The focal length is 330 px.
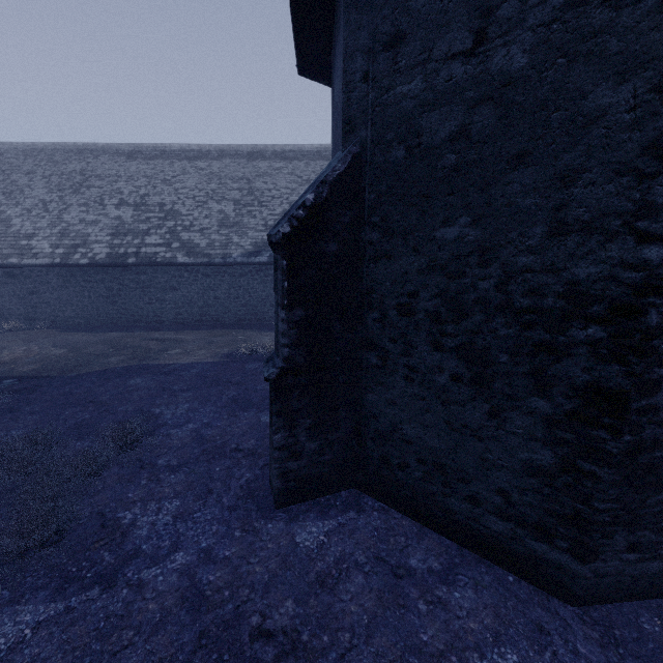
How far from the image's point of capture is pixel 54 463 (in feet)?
18.5

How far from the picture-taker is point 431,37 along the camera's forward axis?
3.35m

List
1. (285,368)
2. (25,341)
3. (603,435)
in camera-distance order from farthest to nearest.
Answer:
1. (25,341)
2. (285,368)
3. (603,435)

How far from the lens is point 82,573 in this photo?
4172mm

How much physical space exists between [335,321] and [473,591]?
3677 mm

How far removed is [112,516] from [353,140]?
6.36 metres

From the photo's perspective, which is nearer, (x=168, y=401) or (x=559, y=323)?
(x=559, y=323)

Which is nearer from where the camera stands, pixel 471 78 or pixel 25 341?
pixel 471 78

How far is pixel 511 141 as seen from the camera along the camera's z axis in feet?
10.3

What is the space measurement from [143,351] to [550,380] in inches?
494

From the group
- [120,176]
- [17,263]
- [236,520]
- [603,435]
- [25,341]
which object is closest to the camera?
[603,435]

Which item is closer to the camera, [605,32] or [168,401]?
[605,32]

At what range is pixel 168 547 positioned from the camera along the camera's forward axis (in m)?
4.51

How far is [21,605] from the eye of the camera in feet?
12.5

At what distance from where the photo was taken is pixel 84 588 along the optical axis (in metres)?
3.99

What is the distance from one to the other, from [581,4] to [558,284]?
223 cm

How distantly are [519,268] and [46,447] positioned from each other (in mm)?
8624

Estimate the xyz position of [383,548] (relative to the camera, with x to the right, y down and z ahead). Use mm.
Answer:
(706, 2931, 4477)

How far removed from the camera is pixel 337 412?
5.02m

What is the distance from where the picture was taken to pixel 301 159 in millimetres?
19219

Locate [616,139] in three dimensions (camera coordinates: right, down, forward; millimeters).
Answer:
(2320, -1562, 2695)

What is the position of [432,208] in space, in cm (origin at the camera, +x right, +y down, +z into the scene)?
(113, -138, 372)

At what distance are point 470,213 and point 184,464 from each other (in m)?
6.17
